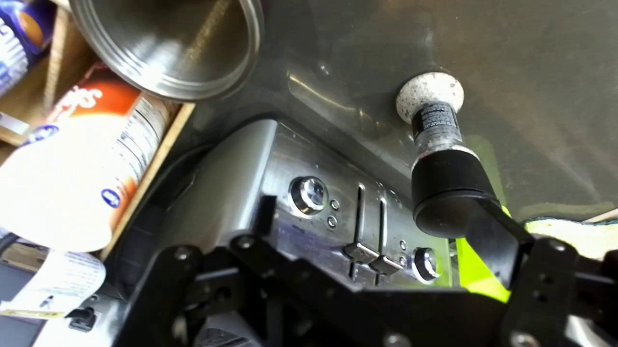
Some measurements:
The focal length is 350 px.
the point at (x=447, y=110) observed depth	32.4 centimetres
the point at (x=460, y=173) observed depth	24.6 centimetres
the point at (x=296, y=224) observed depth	30.5 centimetres
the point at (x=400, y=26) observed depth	30.6 centimetres
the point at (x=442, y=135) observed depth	29.0 centimetres
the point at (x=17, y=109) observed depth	26.0 centimetres
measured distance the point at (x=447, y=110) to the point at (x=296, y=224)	17.2 centimetres
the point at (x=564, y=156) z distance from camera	39.0 centimetres
